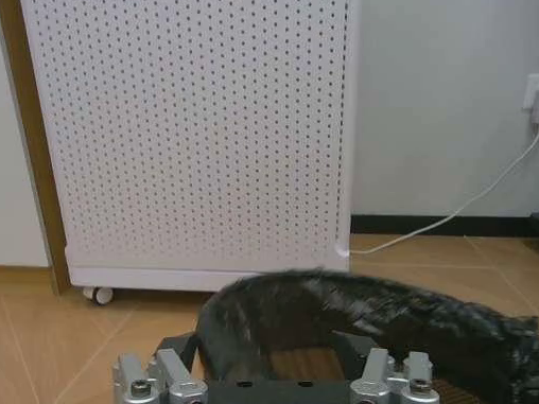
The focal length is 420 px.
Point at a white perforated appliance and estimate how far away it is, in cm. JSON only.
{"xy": [198, 105], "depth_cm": 68.7}
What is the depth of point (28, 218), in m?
0.865
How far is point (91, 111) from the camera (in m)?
0.718
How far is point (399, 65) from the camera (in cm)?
108.1
